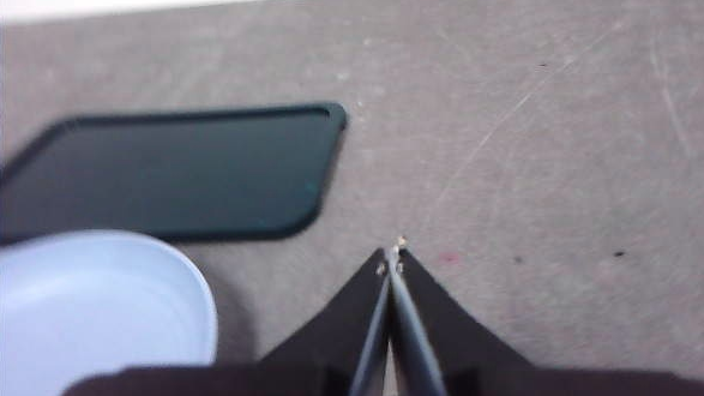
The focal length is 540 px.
Prompt: Would a 7 centimetres advance of the TCP along its approach vector fall short of the plate at pixel column 95, row 317? Return a boolean.
Response: True

Prompt: If I want the fingers aimed exactly at the plate at pixel column 95, row 317, how do I shift them without going forward (centimeters)?
Response: Move 16.3 centimetres to the left and 11.7 centimetres down to align with the plate at pixel column 95, row 317.

